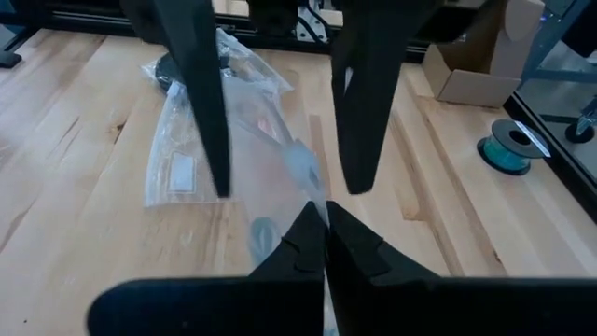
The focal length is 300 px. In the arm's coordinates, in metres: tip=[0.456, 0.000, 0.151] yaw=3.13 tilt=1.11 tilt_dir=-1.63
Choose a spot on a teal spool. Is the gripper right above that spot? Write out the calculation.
Teal spool: pixel (504, 151)
Going straight down, the gripper lands at: (327, 218)
Offset right in the picture ≈ 0.256 m
Offset up in the picture ≈ 0.204 m
Picture right, in the arm's axes = (cos(yaw), sin(yaw)) = (cos(3.13), sin(3.13)) = (-1.000, 0.012)
Picture up, in the arm's axes = (-sin(yaw), cos(yaw)) = (-0.012, -1.000)
Move = offset right * picture right + offset up * picture up = 0.256 * (-1.000, 0.012) + 0.204 * (-0.012, -1.000) = (-0.258, -0.201) m
New position = tip + move = (0.456, 0.000) + (-0.258, -0.201) = (0.198, -0.201) m
Distance to move = sqrt((-0.258)^2 + (-0.201)^2) = 0.327 m
Lined up (within 0.02 m)? 0.327 >= 0.02, so no
